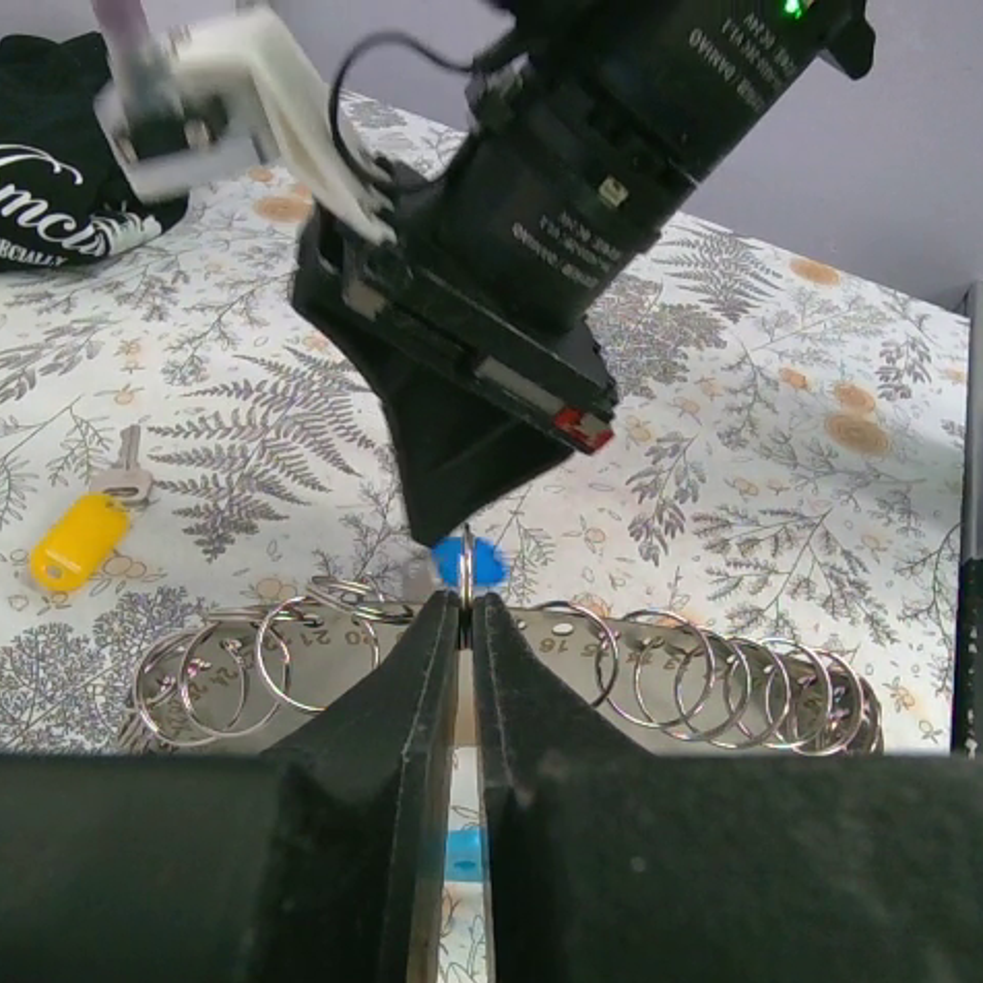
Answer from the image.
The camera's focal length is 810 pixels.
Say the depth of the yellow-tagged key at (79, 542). 308 mm
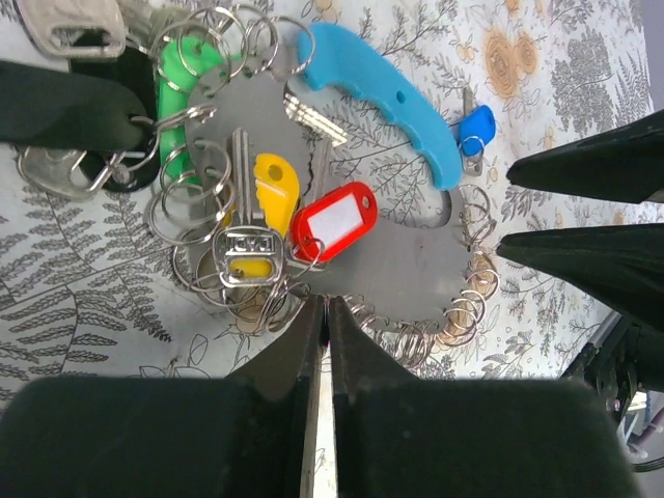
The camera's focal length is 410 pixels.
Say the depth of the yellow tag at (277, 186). 143 mm
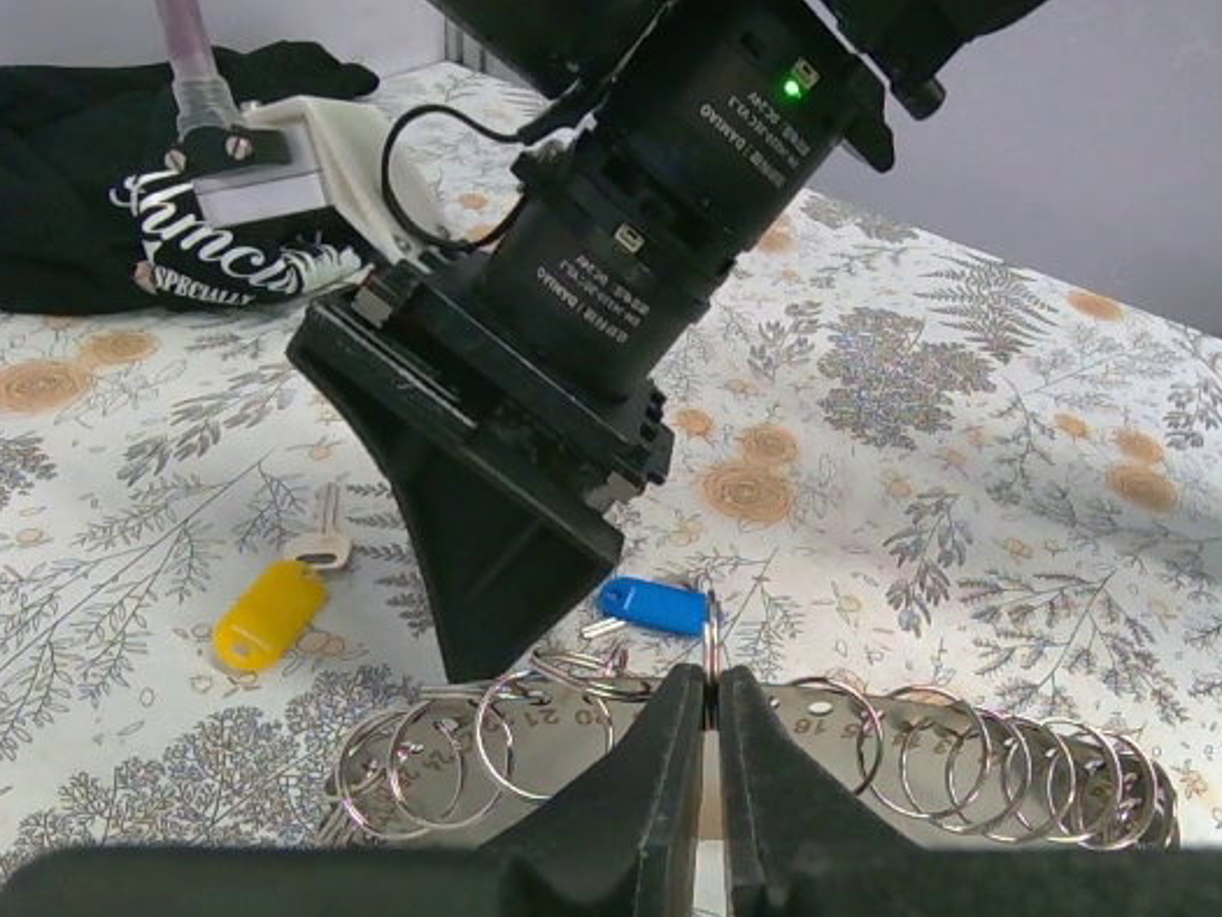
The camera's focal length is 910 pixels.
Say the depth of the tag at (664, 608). 351 mm
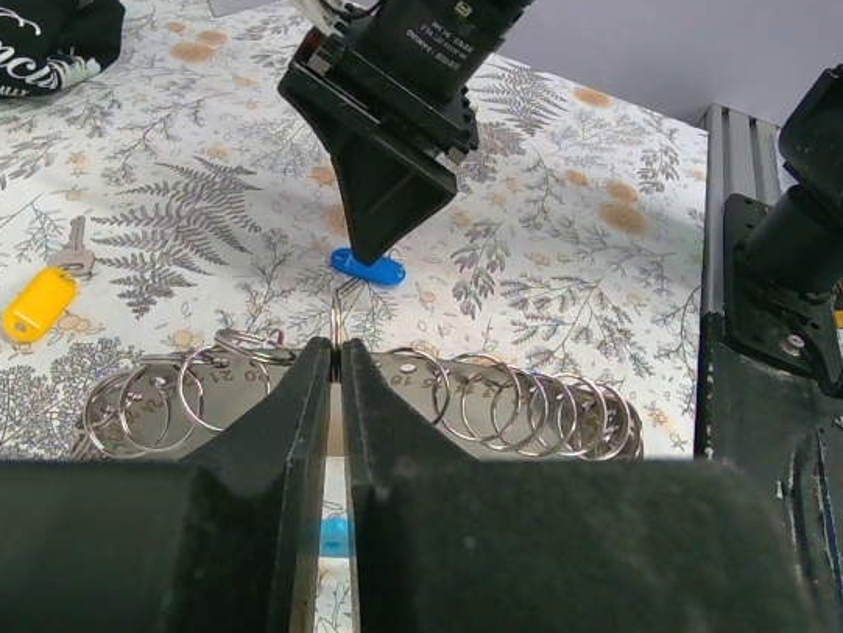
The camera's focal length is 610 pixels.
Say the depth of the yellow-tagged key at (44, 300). 312 mm
